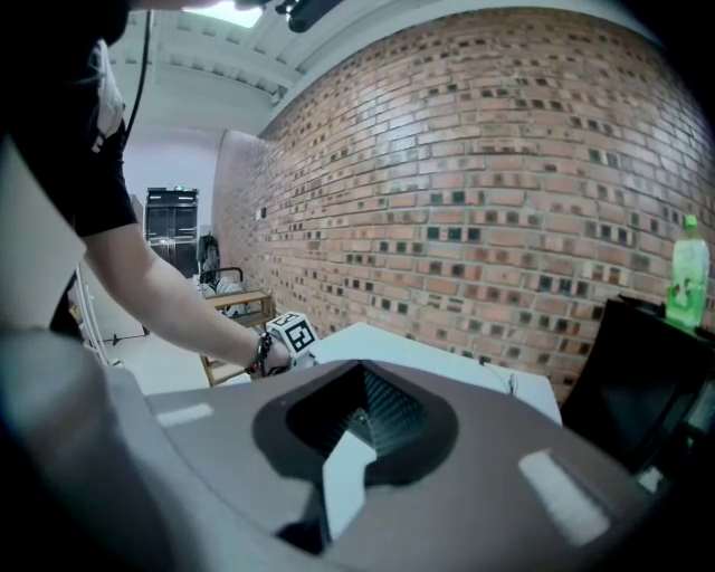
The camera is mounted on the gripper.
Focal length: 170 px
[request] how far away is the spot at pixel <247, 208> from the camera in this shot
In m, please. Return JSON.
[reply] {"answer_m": 1.76}
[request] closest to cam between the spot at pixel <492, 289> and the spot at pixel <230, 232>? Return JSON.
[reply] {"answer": "spot at pixel <492, 289>"}
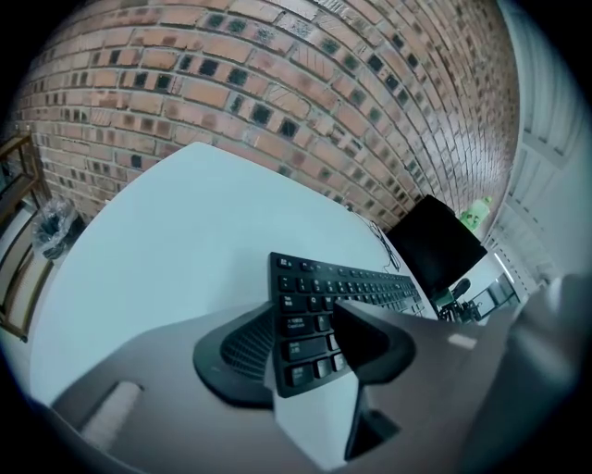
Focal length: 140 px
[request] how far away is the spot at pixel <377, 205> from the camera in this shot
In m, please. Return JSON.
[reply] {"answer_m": 0.57}
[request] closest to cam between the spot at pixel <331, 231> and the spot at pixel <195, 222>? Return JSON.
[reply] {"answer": "spot at pixel <195, 222>"}
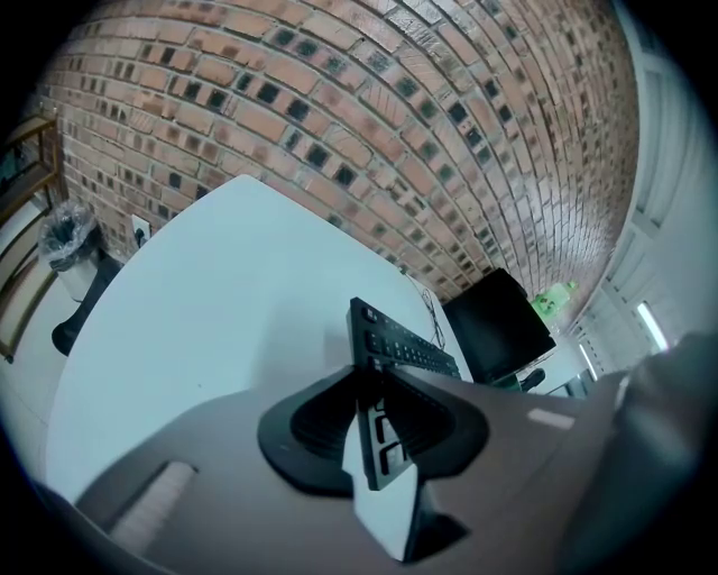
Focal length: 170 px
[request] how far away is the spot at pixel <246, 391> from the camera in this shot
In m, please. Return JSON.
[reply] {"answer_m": 0.12}
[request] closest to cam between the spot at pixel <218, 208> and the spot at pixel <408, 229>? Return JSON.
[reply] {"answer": "spot at pixel <218, 208>"}
